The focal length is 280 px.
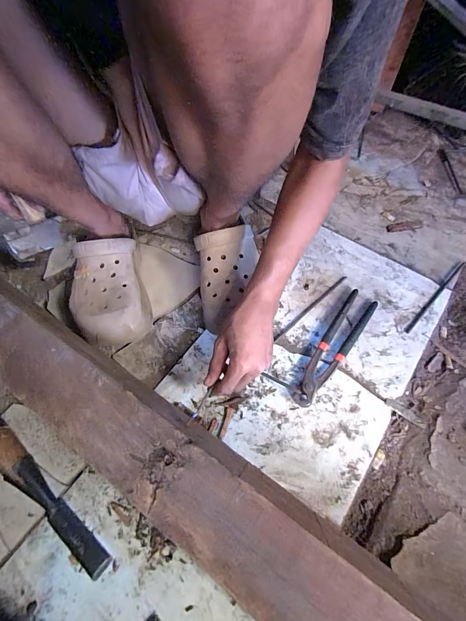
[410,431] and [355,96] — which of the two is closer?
[355,96]

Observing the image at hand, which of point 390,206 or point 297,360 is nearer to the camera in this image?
point 297,360

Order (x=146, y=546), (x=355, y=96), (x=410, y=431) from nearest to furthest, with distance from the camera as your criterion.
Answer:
1. (x=355, y=96)
2. (x=146, y=546)
3. (x=410, y=431)

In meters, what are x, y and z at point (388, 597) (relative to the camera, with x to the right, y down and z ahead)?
(0.125, 0.231, 0.226)

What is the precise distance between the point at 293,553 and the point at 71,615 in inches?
11.37

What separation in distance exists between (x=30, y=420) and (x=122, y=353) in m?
0.156

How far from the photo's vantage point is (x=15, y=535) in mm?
367

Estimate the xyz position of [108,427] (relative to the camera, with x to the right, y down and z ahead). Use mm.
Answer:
(-132, 124, 304)

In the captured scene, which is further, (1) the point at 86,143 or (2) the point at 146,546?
(2) the point at 146,546

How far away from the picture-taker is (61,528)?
1.180ft

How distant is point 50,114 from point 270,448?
0.456m

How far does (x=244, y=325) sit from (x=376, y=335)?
259mm

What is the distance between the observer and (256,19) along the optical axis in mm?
120

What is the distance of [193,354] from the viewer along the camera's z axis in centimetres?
46.5

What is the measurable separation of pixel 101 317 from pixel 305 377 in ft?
1.025

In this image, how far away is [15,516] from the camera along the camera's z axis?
0.376 metres

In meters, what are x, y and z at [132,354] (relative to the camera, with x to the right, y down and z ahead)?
(-0.164, 0.072, 0.467)

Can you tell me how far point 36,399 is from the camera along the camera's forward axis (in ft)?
1.061

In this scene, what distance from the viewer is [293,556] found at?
245 millimetres

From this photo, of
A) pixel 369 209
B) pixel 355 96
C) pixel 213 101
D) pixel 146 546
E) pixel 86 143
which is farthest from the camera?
pixel 369 209

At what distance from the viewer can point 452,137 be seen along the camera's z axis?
694 mm

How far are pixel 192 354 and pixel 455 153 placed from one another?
31.41 inches

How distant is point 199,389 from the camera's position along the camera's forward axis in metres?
0.440
